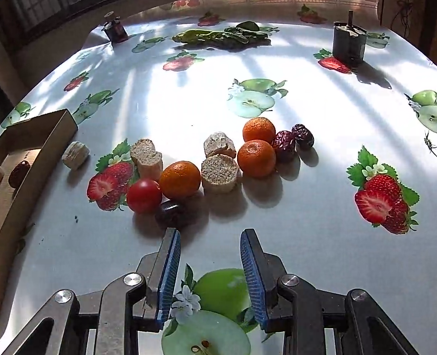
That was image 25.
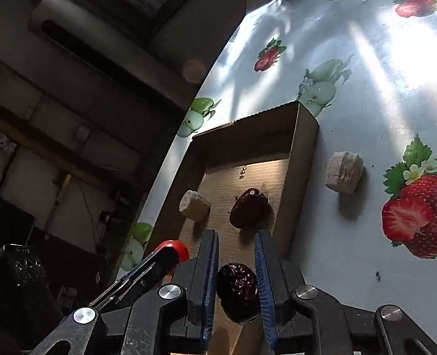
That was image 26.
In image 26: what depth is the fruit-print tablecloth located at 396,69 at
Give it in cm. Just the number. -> 21.8
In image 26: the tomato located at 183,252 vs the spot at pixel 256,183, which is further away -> spot at pixel 256,183
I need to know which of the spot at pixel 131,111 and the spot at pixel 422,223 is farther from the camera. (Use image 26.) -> spot at pixel 131,111
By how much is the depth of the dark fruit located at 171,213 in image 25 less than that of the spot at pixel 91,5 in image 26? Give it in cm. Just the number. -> 150.2
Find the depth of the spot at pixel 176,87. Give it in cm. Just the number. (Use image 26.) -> 200.6
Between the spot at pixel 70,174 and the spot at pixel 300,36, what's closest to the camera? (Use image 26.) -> spot at pixel 300,36
